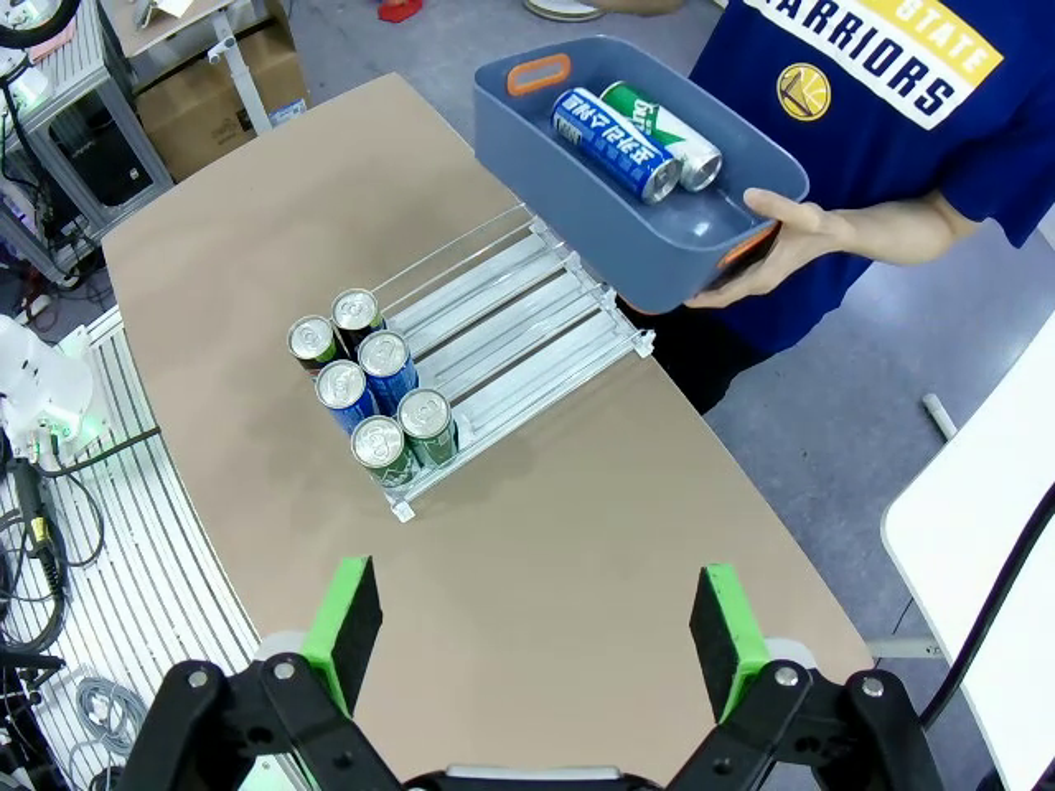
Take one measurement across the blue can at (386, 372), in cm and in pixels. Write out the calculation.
Actual span ≈ 4.8 cm
Opposite edges: (368, 380), (413, 362)
Apparent span = √((413 - 368)² + (380 - 362)²) = 48 px
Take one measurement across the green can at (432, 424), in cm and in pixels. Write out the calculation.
Actual span ≈ 4.6 cm
Opposite edges: (408, 437), (450, 416)
Apparent span = √((450 - 408)² + (437 - 416)²) = 47 px
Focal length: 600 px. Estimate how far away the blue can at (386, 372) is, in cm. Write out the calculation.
Depth = focal length × actual span / apparent span = 600 × 4.8 / 48 = 60.0 cm
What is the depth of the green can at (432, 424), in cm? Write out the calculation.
Depth = focal length × actual span / apparent span = 600 × 4.6 / 47 = 58.7 cm
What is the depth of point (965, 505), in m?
0.707
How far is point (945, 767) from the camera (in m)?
1.331
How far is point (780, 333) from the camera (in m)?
0.779
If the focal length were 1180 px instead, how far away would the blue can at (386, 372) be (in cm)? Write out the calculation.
Depth = focal length × actual span / apparent span = 1180 × 4.8 / 48 = 118.0 cm
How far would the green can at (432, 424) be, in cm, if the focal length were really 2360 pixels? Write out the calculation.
Depth = focal length × actual span / apparent span = 2360 × 4.6 / 47 = 231.0 cm
